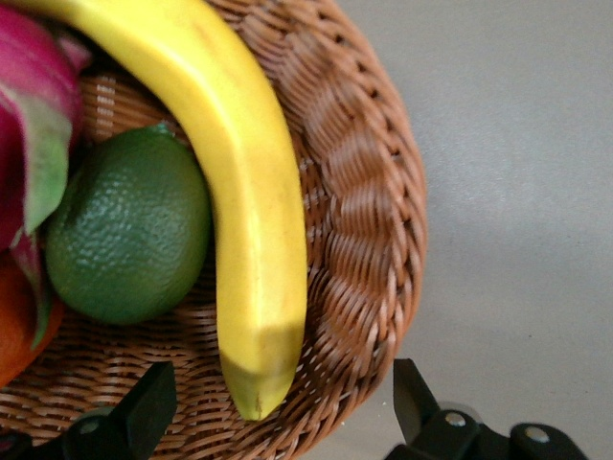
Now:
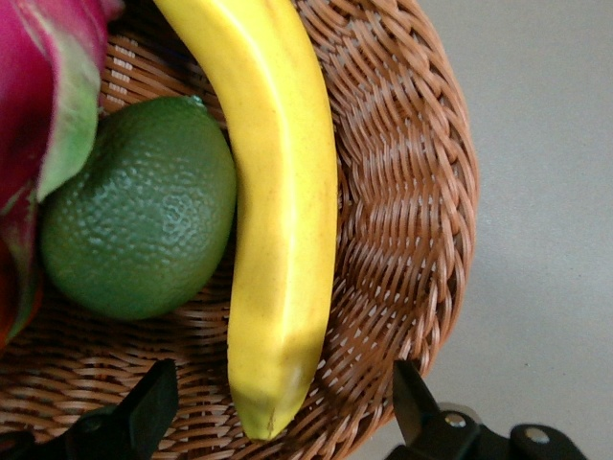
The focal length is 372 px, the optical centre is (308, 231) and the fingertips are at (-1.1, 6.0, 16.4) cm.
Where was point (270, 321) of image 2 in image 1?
[246, 315]
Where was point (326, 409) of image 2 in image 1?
[312, 391]
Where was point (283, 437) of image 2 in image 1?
[276, 418]
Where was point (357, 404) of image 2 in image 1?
[336, 385]
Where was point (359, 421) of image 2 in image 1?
[339, 400]
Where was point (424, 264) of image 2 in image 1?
[385, 251]
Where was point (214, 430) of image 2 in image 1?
[219, 415]
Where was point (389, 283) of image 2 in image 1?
[360, 270]
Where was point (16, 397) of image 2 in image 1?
[55, 394]
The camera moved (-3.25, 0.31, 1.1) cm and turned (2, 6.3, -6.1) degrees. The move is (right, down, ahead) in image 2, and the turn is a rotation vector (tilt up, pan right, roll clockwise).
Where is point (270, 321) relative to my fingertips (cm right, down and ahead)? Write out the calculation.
Same point in image 1: (246, 315)
Lens distortion: small
Without the rotation = (246, 315) rotated by (-2, -6.3, 6.1) degrees = (193, 322)
Parallax in x = 193 − 270 = -77 px
Pixels from centre = 193 − 308 = -115 px
Depth = (focal length × move right − pixels from centre × move ahead) / parallax = (372 × (-3.25) − (-115) × 1.1) / (-77) = (-1209 − (-126.5)) / (-77) = -1082.5 / (-77) = 14.1 cm
Right of the camera = (x − centre x) × depth / focal length = (270 − 308) × 14.1 / 372 = -1.4 cm
Down from the camera = (y − centre y) × depth / focal length = (321 − 231) × 14.1 / 372 = 3.4 cm
From the fingertips = (right, down, depth) − fingertips = (-1.4, 3.4, 14.1) − (-1.1, 6.0, 16.4) = (-0.3, -2.6, -2.3) cm
Between the fingers? no
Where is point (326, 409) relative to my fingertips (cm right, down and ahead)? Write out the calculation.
Same point in image 1: (312, 391)
Lens distortion: small
Without the rotation = (312, 391) rotated by (-2, -6.3, 6.1) degrees = (253, 405)
Parallax in x = 253 − 326 = -73 px
Pixels from centre = 253 − 308 = -55 px
Depth = (focal length × move right − pixels from centre × move ahead) / parallax = (372 × (-3.25) − (-55) × 1.1) / (-73) = (-1209 − (-60.5)) / (-73) = -1148.5 / (-73) = 15.7 cm
Right of the camera = (x − centre x) × depth / focal length = (326 − 308) × 15.7 / 372 = 0.8 cm
Down from the camera = (y − centre y) × depth / focal length = (409 − 231) × 15.7 / 372 = 7.5 cm
From the fingertips = (right, down, depth) − fingertips = (0.8, 7.5, 15.7) − (-1.1, 6.0, 16.4) = (1.9, 1.5, -0.7) cm
Between the fingers? maybe
